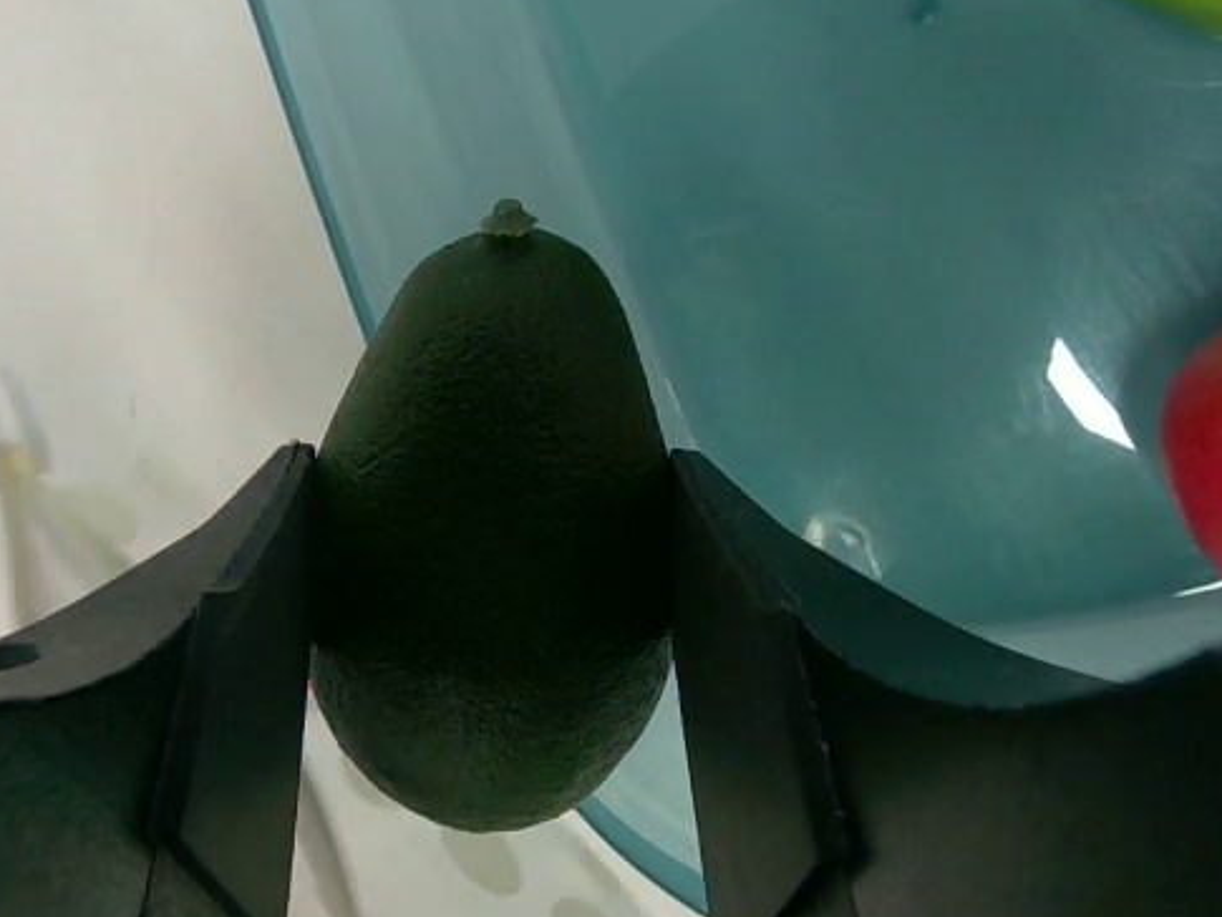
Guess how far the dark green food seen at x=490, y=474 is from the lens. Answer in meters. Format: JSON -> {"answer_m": 0.12}
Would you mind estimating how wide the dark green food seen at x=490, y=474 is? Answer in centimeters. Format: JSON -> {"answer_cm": 4}
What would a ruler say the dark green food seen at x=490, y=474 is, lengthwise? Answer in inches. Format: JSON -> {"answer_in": 3}
